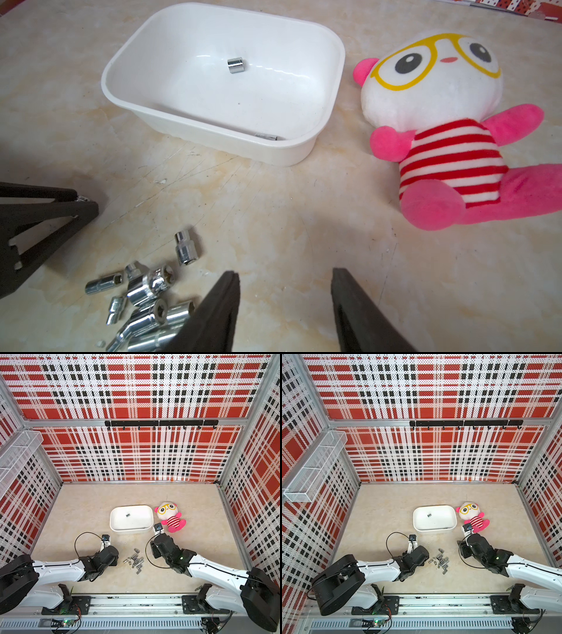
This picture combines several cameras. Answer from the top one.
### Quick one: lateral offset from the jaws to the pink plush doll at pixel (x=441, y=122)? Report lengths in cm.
The side-to-side move that centers the gripper on the pink plush doll at pixel (x=441, y=122) is 13.5 cm to the right.

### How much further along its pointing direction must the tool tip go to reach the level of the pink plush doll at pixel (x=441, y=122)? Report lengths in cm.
In the gripper's forward direction, the gap from the tips to the pink plush doll at pixel (x=441, y=122) measures 10.8 cm.

